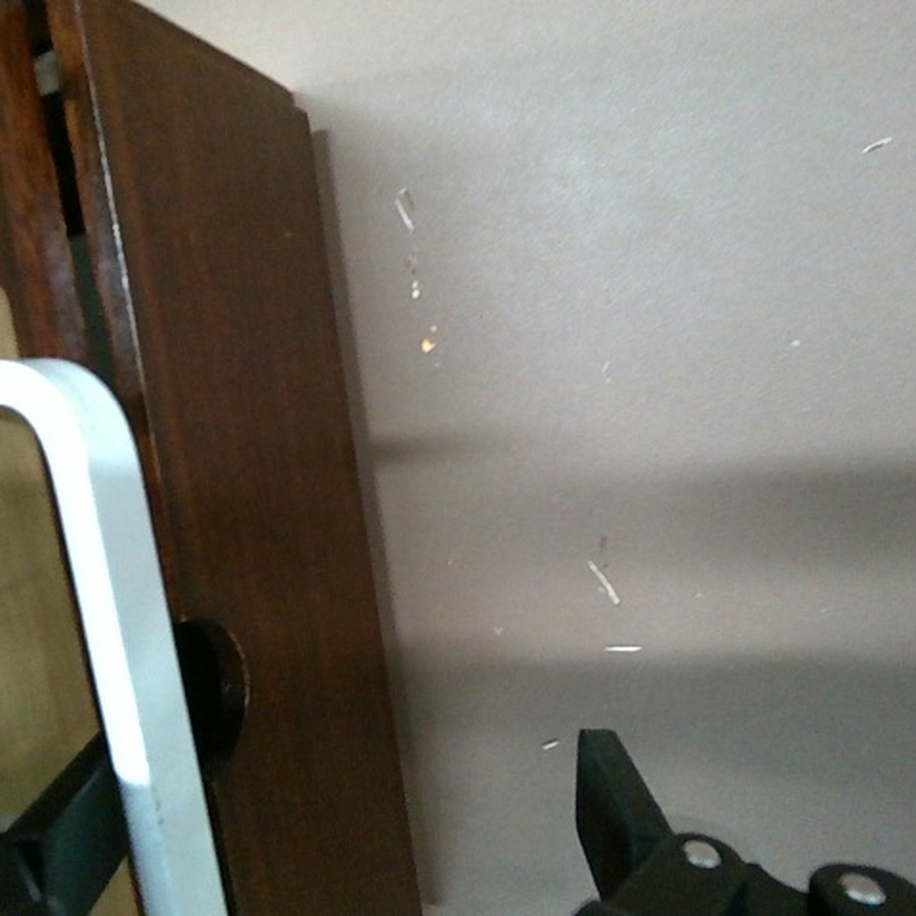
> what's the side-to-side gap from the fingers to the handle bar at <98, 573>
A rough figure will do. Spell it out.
left: four centimetres
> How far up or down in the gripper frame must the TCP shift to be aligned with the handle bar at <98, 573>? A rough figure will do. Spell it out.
up: five centimetres
